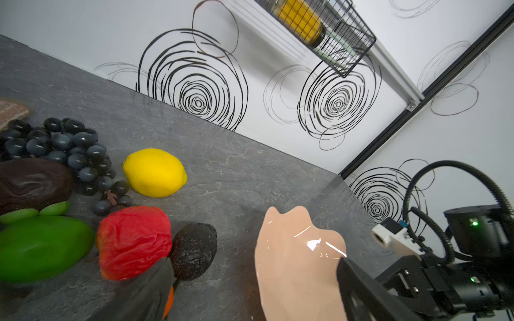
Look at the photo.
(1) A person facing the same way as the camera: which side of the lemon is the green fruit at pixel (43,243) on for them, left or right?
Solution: Left.
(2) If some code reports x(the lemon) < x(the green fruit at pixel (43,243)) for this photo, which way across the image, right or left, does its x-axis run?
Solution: Left.
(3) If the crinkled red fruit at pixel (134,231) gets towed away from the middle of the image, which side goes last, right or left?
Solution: Right.
